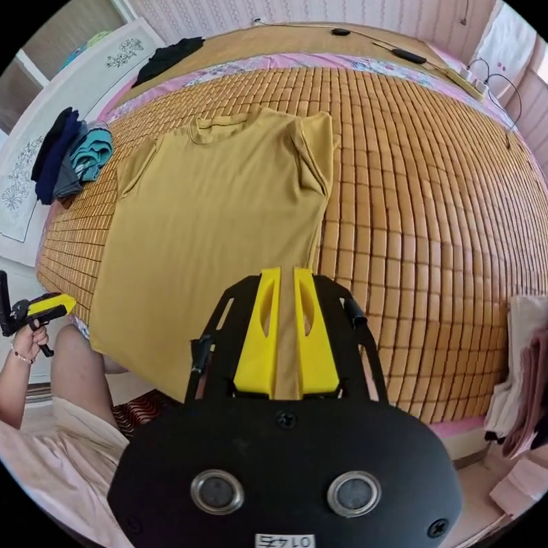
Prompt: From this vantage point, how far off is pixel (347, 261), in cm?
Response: 28.9 cm.

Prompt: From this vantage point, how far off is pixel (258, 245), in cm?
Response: 32.3 cm.

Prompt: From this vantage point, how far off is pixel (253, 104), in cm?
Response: 41.1 cm.

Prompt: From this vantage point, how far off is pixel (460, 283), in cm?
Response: 24.1 cm.

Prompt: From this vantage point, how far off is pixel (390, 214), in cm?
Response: 28.8 cm.

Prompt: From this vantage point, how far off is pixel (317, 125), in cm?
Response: 35.5 cm.

